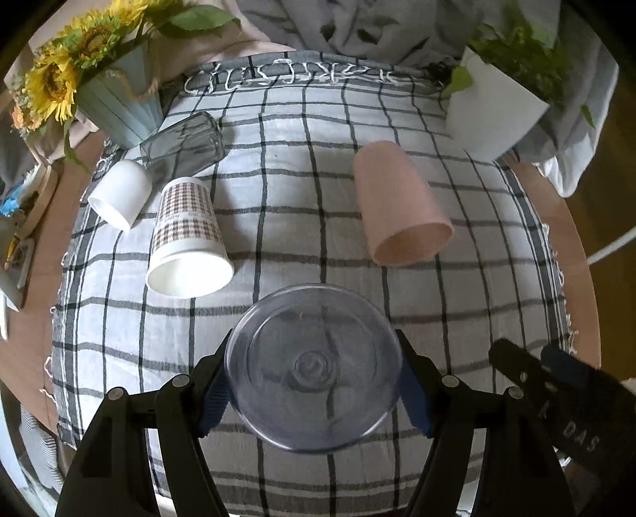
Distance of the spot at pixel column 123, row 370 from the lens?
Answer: 17.6 centimetres
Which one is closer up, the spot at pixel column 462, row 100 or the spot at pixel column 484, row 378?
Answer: The spot at pixel column 484, row 378
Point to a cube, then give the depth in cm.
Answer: I'd need a view that shows the cube, and this one doesn't.
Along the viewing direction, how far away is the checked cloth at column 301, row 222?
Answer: 23.4 centimetres
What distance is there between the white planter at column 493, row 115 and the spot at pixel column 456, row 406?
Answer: 34.5 centimetres
